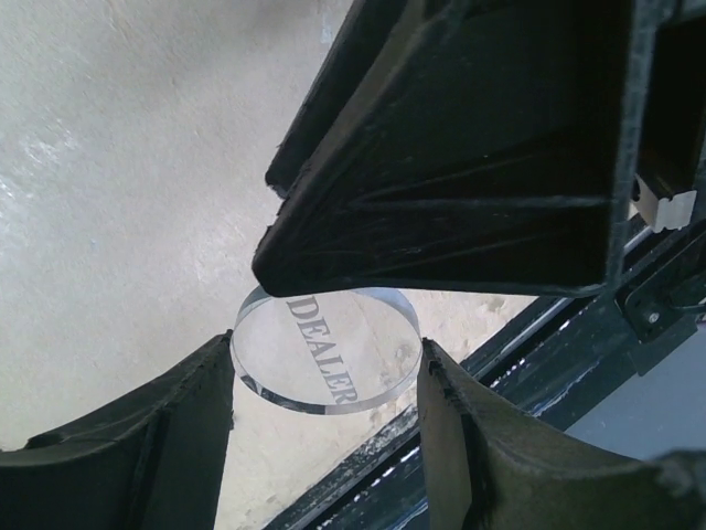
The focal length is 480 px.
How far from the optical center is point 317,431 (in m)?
0.339

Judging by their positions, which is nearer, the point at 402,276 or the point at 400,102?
the point at 400,102

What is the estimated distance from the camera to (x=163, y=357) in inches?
10.70

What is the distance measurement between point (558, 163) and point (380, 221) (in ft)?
0.121

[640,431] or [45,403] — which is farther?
[640,431]

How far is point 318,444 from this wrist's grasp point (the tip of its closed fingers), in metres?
0.225

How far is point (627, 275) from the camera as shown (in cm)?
36.4

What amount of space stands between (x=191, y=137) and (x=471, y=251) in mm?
166

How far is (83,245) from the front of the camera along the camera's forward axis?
0.230 metres

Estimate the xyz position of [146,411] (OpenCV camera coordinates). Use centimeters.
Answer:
(-3.8, 2.7, 8.6)

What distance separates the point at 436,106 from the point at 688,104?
44 mm

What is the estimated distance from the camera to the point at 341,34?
0.118 meters

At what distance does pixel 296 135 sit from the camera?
13.2cm

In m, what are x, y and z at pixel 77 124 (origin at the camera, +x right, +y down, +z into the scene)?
(-0.120, -0.061, 0.206)

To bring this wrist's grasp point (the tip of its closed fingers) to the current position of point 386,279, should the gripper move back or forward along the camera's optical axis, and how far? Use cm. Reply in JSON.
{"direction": "back", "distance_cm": 3.8}

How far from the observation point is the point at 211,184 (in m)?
0.237

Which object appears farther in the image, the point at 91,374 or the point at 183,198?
the point at 91,374

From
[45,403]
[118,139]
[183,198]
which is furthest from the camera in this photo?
[45,403]

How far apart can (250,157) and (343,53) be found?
0.424 ft

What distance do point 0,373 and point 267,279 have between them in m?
0.217

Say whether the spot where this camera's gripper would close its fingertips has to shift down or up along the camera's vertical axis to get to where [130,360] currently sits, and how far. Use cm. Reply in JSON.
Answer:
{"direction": "down", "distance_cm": 2.8}

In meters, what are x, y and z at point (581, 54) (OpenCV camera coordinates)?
(0.037, -0.034, 0.076)

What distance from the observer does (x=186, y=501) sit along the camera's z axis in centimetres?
9.5

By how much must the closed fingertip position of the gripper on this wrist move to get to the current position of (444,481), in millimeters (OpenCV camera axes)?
(27, 21, -47)

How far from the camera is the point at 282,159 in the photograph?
0.451ft

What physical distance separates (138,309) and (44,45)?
0.425 feet

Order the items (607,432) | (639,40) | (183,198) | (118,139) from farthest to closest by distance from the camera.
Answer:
(607,432) → (183,198) → (118,139) → (639,40)
